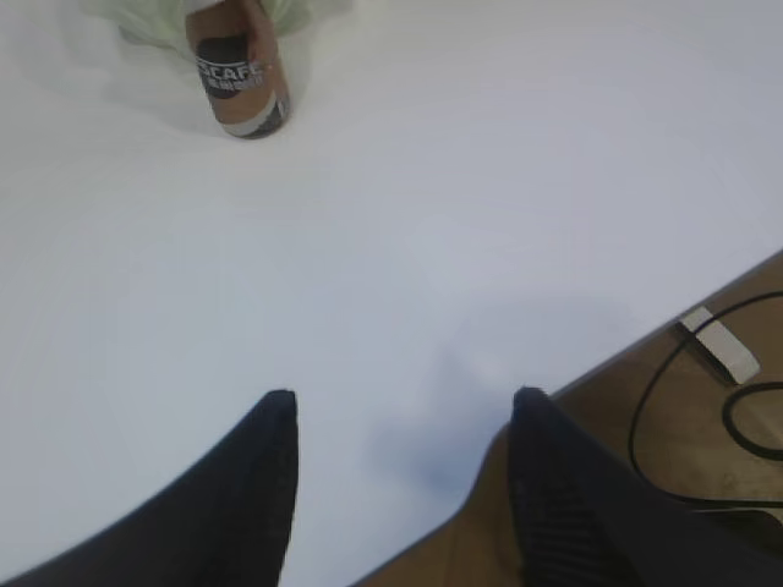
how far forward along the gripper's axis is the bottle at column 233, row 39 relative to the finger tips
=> 31 cm along the approach axis.
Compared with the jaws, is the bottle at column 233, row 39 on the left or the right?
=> left
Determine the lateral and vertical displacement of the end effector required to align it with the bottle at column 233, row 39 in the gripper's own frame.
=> Move 11 cm to the left and 7 cm up.
